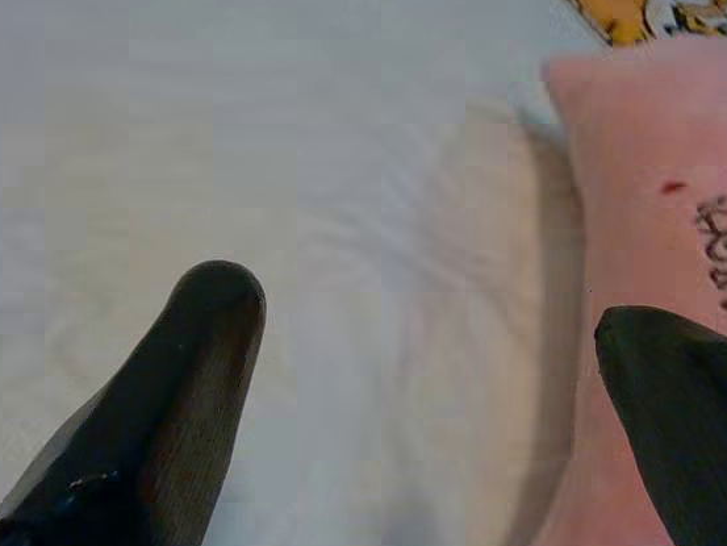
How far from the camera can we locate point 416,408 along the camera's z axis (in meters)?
0.267

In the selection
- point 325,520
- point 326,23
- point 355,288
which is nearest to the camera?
point 325,520

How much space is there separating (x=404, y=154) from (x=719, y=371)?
340mm

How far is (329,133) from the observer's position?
39.4cm

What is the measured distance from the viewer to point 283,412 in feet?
0.826

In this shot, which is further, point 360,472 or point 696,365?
point 360,472

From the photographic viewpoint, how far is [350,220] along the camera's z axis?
341mm

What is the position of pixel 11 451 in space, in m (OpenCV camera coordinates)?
(-0.140, 0.071, 0.219)

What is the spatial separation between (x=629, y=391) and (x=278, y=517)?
176 millimetres

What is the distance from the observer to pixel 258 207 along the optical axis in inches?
13.10

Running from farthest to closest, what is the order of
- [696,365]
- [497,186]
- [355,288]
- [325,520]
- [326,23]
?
[326,23]
[497,186]
[355,288]
[325,520]
[696,365]

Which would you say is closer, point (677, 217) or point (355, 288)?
point (677, 217)

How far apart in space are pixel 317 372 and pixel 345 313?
0.130ft

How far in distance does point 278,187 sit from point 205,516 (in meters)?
0.284

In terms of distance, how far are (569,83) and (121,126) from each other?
311 millimetres

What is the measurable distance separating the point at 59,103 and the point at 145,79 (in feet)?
0.199

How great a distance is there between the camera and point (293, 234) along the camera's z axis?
1.063ft

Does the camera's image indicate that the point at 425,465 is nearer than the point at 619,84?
Yes

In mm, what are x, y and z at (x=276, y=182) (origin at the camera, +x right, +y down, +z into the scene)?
(-56, -58, 350)

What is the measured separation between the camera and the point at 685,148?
259mm

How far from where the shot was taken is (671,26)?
2.068 feet

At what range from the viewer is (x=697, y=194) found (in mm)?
239

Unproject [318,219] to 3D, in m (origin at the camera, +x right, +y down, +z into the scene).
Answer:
(-0.028, -0.033, 0.336)
